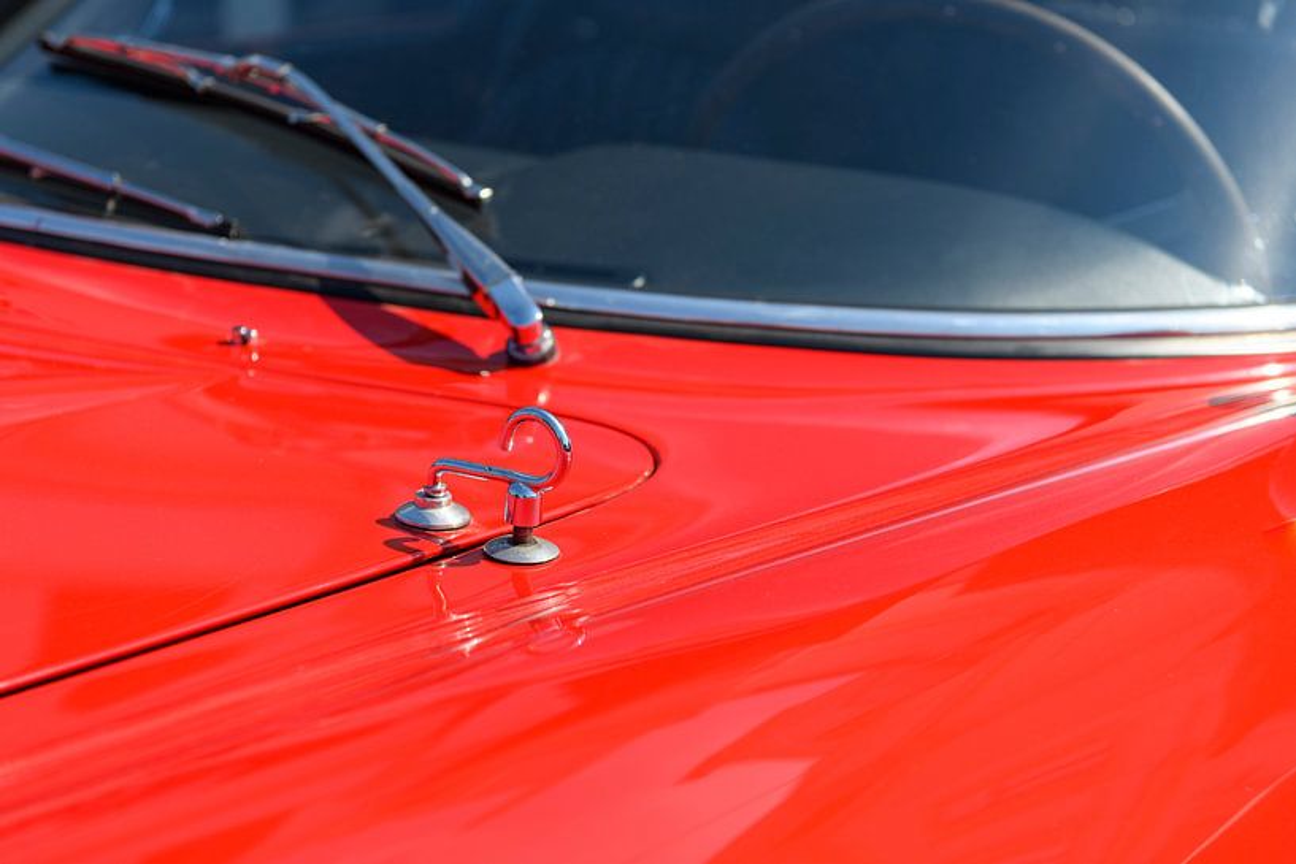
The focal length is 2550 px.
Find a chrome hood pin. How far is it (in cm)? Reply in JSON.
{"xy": [516, 500], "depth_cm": 121.1}
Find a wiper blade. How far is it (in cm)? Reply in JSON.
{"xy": [349, 126], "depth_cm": 162.6}
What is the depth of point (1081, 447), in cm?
137.8
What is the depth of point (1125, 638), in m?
1.23
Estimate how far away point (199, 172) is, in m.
1.65
